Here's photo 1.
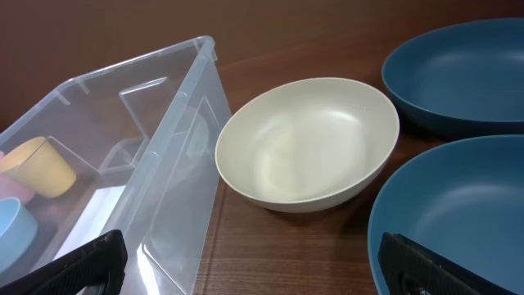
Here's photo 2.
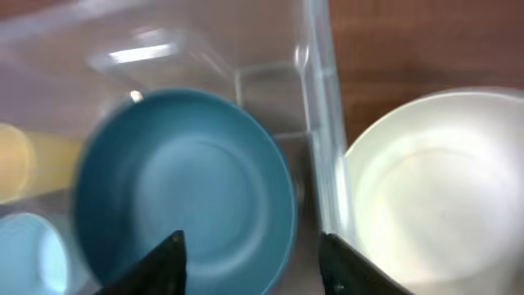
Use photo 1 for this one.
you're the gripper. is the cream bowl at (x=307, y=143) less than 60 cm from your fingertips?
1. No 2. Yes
2. Yes
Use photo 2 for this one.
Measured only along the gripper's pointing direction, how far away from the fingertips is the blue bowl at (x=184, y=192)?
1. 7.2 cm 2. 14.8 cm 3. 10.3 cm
2. 14.8 cm
